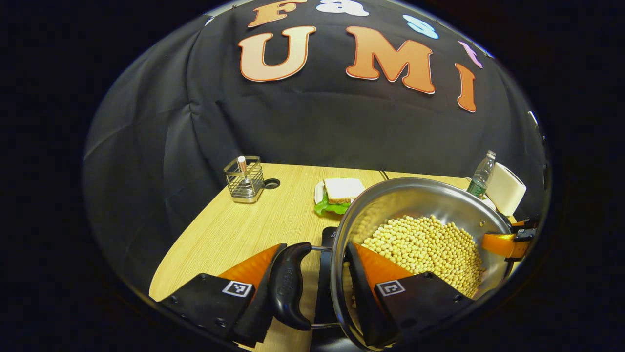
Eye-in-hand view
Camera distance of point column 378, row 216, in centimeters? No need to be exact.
19

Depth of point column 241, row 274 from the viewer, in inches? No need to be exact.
3

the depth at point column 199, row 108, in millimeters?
476

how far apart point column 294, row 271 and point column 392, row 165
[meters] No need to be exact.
0.65

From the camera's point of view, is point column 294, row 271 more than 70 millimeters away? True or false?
True.

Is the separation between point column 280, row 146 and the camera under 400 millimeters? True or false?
False.

